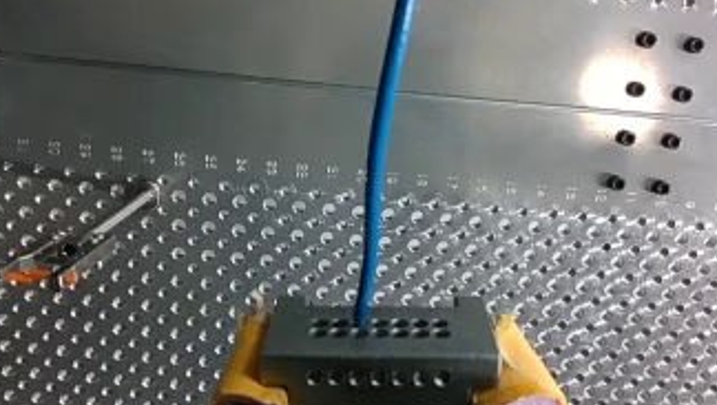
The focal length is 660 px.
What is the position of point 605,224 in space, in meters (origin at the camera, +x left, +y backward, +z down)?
(-0.167, -0.448, 0.015)

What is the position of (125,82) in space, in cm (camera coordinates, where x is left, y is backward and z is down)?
(14.7, -42.9, -7.5)

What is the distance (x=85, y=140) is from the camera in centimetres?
43.8

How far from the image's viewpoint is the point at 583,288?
0.46 m

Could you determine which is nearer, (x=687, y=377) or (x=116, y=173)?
(x=116, y=173)

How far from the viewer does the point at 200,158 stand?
1.442ft

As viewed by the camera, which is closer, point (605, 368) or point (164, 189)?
point (164, 189)

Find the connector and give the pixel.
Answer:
[379, 344]

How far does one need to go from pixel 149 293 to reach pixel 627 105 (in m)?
0.34

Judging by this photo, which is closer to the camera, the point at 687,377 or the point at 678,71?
the point at 678,71

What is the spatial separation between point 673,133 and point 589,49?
0.260 feet

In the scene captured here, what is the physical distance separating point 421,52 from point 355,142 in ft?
0.23

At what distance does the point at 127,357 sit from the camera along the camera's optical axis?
18.69 inches

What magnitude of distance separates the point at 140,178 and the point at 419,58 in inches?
7.75

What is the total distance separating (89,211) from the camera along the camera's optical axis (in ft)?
1.47

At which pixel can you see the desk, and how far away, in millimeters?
[673, 293], 460 millimeters

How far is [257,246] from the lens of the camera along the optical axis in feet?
1.50

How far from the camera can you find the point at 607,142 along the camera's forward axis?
0.43 m

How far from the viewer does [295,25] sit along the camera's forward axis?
0.42m
